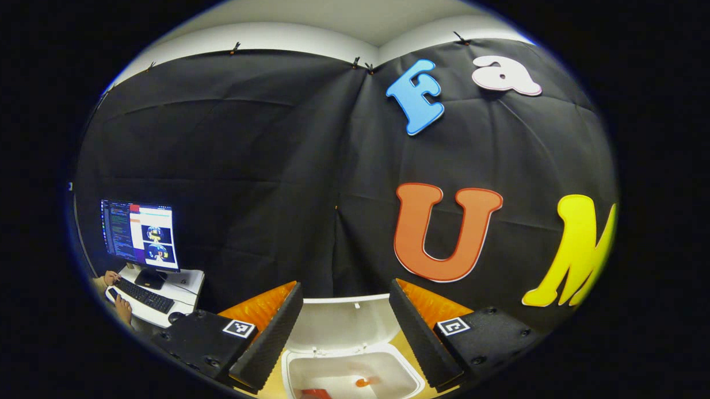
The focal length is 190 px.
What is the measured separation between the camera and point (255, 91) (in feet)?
1.818

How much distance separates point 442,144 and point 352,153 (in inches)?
14.73

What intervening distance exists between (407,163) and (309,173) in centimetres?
37.1

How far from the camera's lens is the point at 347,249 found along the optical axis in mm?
743

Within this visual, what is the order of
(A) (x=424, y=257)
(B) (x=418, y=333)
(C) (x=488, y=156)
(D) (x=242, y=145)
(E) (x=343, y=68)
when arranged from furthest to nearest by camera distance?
1. (E) (x=343, y=68)
2. (D) (x=242, y=145)
3. (A) (x=424, y=257)
4. (C) (x=488, y=156)
5. (B) (x=418, y=333)

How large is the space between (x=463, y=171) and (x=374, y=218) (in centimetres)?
35.5

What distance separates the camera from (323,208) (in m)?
0.736

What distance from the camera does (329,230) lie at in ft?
2.473

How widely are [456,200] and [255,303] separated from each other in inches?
18.69

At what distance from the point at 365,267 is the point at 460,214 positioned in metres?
0.423

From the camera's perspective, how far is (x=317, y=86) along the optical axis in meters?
0.660

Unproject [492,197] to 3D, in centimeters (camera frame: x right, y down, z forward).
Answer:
(32.6, -0.9, 35.0)

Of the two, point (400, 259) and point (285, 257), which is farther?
point (285, 257)

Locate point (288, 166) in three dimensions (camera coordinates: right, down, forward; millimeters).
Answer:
(-257, -148, 674)

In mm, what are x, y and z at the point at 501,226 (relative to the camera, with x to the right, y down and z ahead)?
(340, 67, 323)

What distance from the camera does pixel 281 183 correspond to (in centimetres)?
67.4

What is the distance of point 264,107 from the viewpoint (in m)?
0.591

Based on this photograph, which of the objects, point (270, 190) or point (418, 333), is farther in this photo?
point (270, 190)

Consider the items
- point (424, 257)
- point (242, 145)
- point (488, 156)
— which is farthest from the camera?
point (242, 145)

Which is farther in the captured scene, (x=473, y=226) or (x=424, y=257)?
(x=424, y=257)

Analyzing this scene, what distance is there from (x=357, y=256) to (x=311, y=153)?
498 millimetres

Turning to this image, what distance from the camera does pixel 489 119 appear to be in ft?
1.167

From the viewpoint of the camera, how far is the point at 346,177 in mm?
760
